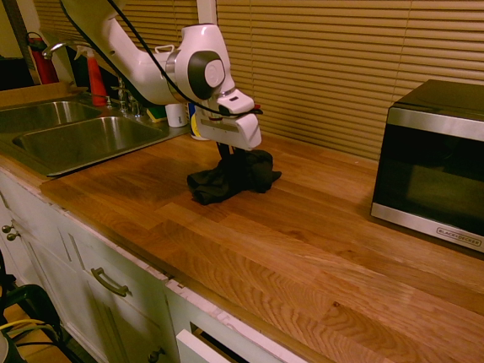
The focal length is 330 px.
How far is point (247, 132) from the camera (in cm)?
69.4
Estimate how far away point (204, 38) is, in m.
0.625
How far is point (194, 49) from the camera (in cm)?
59.5
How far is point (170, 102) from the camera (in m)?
0.640
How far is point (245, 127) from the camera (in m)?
0.690
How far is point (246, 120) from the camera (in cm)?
69.2
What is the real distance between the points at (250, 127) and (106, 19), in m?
0.313
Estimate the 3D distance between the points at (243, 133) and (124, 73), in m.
0.245
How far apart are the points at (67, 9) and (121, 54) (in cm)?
10.3
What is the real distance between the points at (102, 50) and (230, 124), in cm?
27.3
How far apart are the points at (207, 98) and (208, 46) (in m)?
0.098
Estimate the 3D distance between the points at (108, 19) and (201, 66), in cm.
15.6
